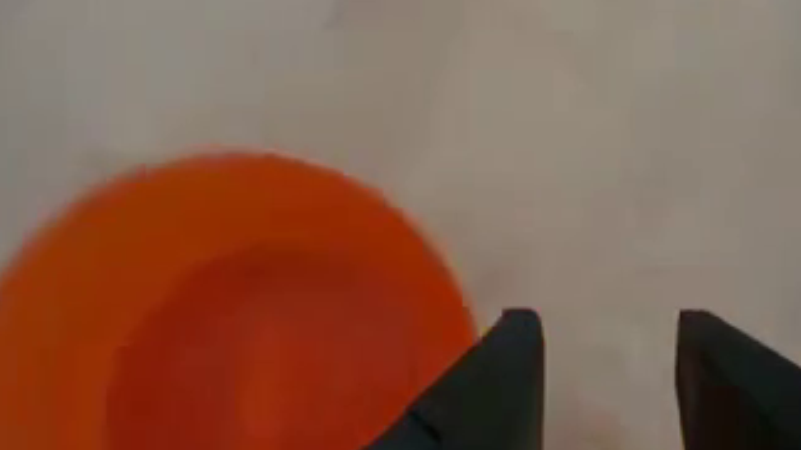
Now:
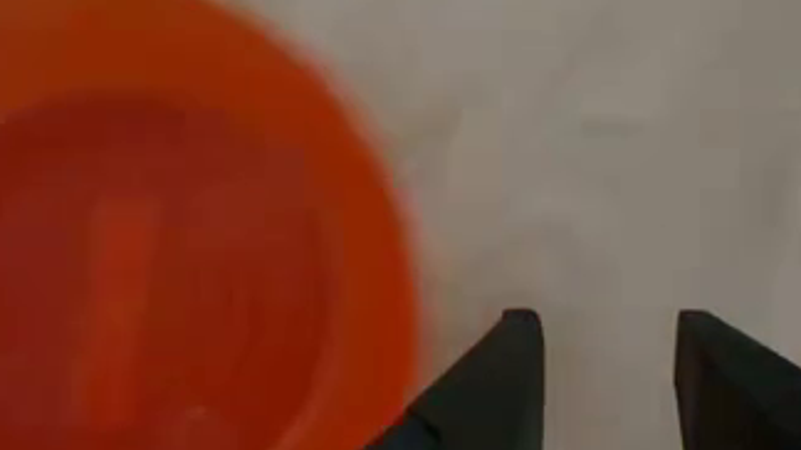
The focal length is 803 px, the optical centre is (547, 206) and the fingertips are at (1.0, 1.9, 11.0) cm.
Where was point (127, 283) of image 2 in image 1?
[277, 388]
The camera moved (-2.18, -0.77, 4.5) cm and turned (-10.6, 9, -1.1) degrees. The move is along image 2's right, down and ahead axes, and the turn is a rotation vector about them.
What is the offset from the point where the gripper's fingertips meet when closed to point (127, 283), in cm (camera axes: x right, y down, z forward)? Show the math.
In image 1: (277, 388)
Lens distortion: small
With the camera's turn undone = (277, 388) rotated by (10.6, -9, 1.1) degrees = (134, 237)
Parallax in y = 237 - 283 = -46 px
Pixels from centre = 237 - 206 = 31 px
Depth = (focal length * move down - pixels from centre * move ahead) / parallax = (803 * (-0.77) - 31 * 4.5) / (-46) = (-618.31 - 139.5) / (-46) = -757.81 / (-46) = 16.5 cm
Right of the camera = (x - centre x) * depth / focal length = (127 - 547) * 16.5 / 803 = -8.6 cm
Down from the camera = (y - centre y) * depth / focal length = (283 - 206) * 16.5 / 803 = 1.6 cm
Offset = (right, down, depth) - fingertips = (-8.6, 1.6, 16.5) - (1.0, 1.9, 11.0) = (-9.6, -0.3, 5.5) cm
Between the fingers? no
